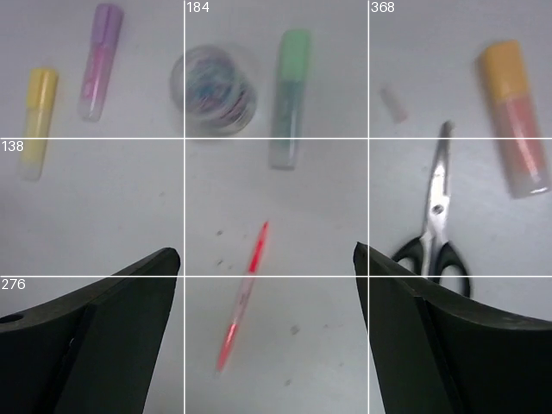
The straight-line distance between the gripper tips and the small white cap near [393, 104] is 201 mm.
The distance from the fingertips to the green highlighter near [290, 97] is 182 mm.
